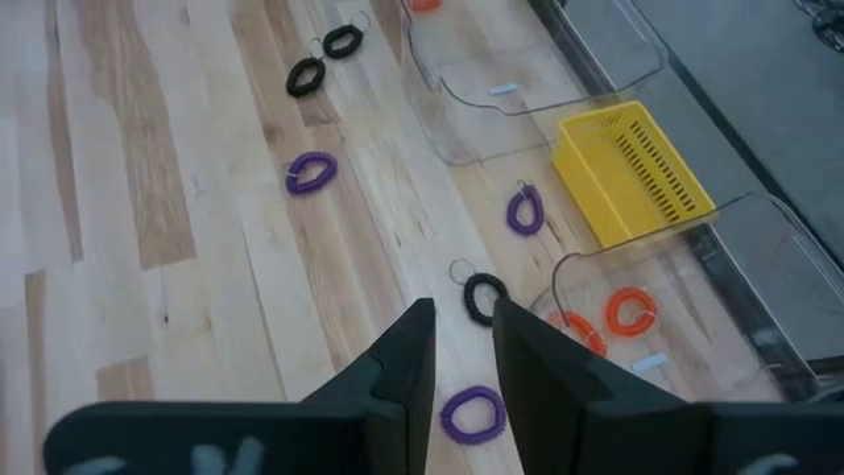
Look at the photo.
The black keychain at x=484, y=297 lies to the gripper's right.
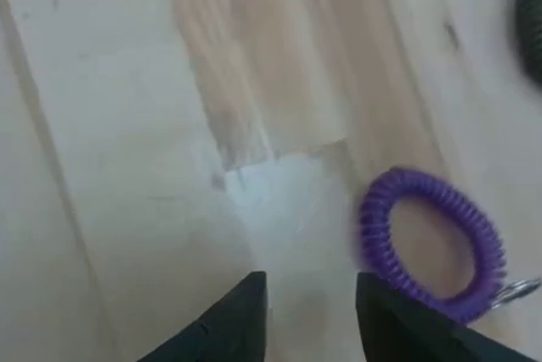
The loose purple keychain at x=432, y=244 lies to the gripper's right.
